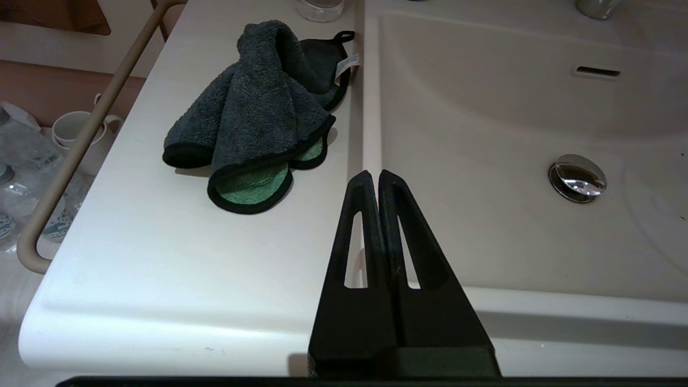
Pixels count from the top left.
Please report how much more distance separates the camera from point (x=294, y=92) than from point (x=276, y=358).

76 mm

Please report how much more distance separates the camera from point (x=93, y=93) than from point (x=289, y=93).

382 mm

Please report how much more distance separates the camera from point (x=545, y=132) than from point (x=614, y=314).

246 mm

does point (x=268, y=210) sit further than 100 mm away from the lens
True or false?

True

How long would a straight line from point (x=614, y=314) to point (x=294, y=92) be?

297 mm

